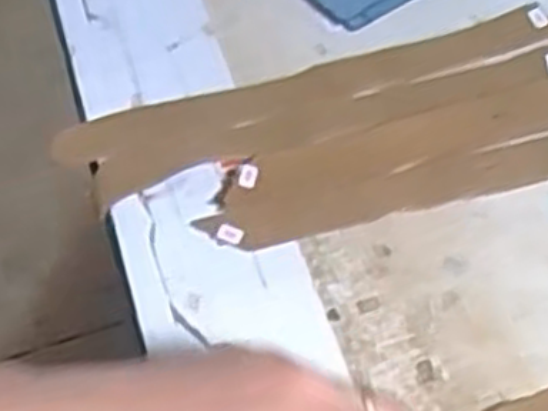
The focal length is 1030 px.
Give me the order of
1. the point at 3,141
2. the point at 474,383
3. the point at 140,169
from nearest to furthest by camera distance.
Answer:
the point at 474,383, the point at 140,169, the point at 3,141

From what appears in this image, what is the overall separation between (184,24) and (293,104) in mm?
59

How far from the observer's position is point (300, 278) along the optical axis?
1.135 feet

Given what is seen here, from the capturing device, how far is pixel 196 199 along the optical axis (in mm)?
364

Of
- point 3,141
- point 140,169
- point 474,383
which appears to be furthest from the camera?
point 3,141

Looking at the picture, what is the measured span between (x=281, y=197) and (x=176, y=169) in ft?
0.13

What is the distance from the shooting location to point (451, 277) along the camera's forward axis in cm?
34.4

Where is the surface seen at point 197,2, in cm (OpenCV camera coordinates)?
(-3.1, -8.1, 40.8)

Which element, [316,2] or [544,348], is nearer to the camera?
[544,348]

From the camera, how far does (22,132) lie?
4.779 feet

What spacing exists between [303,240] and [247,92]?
0.07 m

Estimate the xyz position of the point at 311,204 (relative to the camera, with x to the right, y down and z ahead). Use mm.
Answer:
(13, 0, 356)

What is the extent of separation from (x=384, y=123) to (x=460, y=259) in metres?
0.06

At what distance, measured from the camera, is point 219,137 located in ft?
1.23

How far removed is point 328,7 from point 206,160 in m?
0.08

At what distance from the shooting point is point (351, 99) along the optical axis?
38.1 cm

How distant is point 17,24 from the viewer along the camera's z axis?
149.0 centimetres

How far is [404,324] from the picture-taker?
0.34 m

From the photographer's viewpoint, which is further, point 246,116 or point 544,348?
point 246,116

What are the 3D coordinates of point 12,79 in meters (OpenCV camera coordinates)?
(-0.376, -0.181, 1.477)

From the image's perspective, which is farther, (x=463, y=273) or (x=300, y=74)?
(x=300, y=74)

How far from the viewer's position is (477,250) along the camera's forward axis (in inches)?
13.72
